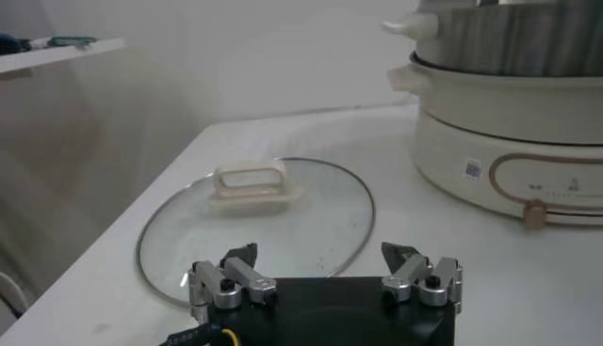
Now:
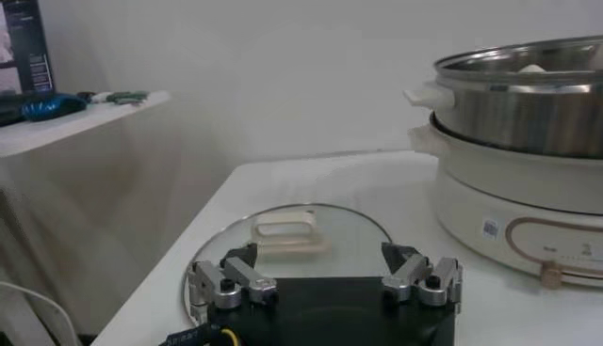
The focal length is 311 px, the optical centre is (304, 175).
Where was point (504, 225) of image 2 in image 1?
[488, 164]
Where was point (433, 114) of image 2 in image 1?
[414, 53]
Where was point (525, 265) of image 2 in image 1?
[508, 207]
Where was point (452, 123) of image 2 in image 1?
[436, 54]
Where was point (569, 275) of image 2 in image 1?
[554, 213]
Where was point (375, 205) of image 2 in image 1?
[352, 158]
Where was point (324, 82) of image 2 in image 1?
[298, 30]
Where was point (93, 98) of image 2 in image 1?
[32, 43]
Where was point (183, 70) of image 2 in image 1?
[140, 16]
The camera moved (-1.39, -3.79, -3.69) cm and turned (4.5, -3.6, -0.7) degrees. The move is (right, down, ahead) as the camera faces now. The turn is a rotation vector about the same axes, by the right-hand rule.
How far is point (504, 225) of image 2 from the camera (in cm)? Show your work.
In image 1: (488, 164)
Lens distortion: small
With the camera's turn undone = (488, 164) rotated by (-4.5, 3.6, 0.7) degrees = (516, 191)
Parallax in y = 191 - 225 = -34 px
Pixels from centre = 191 - 175 = 16 px
Depth = (focal length * move down - pixels from centre * move ahead) / parallax = (311 * (-3.79) - 16 * (-3.69)) / (-34) = (-1178.69 - (-59.04)) / (-34) = -1119.65 / (-34) = 32.9 cm
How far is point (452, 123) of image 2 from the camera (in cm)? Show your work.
In image 1: (436, 54)
Lens distortion: small
With the camera's turn undone = (436, 54) rotated by (-4.5, 3.6, 0.7) degrees = (457, 80)
Parallax in y = 80 - 123 = -43 px
Pixels from centre = 80 - 175 = -95 px
Depth = (focal length * move down - pixels from centre * move ahead) / parallax = (311 * (-3.79) - (-95) * (-3.69)) / (-43) = (-1178.69 - 350.55) / (-43) = -1529.24 / (-43) = 35.6 cm
